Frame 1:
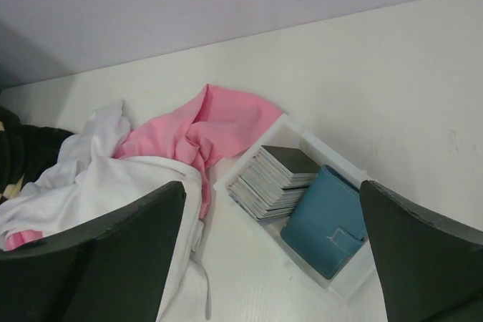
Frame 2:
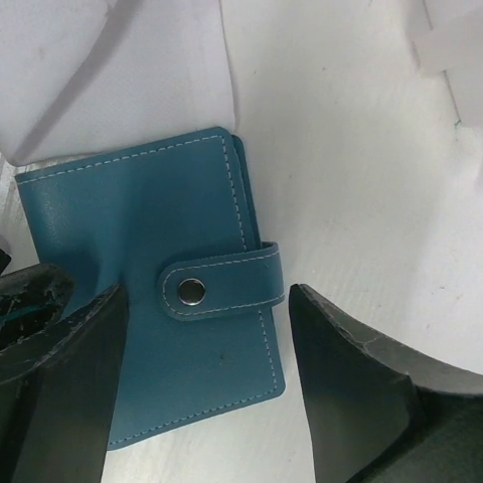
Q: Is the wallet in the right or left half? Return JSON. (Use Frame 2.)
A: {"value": "left"}
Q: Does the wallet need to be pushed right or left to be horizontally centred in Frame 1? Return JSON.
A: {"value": "left"}
